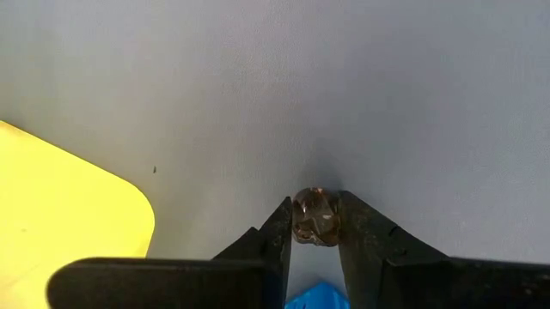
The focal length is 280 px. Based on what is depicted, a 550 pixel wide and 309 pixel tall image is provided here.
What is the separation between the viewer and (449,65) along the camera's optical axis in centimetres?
8.7

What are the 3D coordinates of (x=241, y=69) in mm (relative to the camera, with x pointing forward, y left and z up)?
(98, 13, 31)

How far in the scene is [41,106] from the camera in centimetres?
11.7

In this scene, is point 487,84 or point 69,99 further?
point 69,99

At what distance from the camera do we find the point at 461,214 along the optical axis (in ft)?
0.350

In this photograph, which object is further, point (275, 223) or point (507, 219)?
point (507, 219)

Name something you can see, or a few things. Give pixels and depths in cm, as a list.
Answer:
- tiny brownish trinket [314, 217]: 9.8 cm

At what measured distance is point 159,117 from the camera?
0.110 meters

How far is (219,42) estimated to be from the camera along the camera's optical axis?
95mm

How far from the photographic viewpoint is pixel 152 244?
0.139 metres

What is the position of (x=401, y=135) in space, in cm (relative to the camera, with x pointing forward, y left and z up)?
(9.8, -4.4, 0.8)

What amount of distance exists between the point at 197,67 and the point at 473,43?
90mm

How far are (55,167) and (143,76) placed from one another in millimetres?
58

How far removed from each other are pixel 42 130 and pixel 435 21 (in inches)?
6.25

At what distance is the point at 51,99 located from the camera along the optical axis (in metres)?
0.115

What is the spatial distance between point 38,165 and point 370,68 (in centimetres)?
13.7

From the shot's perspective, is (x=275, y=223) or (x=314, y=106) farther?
(x=314, y=106)

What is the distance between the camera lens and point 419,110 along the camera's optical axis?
94 millimetres
